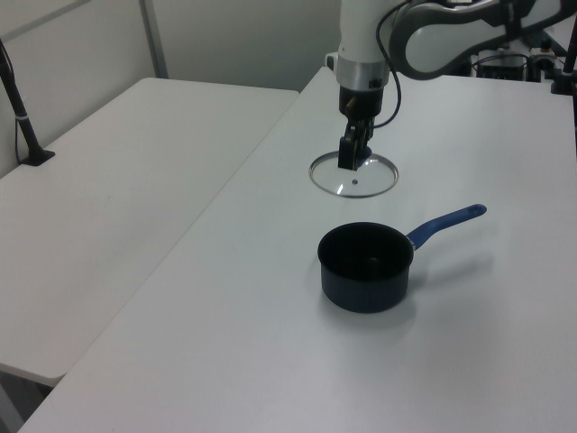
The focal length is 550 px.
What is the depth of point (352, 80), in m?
0.89
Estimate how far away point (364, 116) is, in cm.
92.6
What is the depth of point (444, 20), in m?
0.74
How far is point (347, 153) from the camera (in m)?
0.95
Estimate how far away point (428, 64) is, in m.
0.76
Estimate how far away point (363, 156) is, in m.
1.04
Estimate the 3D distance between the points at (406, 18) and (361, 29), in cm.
9.2
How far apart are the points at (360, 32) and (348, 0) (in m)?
0.05
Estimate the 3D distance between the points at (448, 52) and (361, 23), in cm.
14.9
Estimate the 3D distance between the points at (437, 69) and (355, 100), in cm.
17.4
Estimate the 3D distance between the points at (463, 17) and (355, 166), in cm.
33.1
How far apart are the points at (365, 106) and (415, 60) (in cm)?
16.3
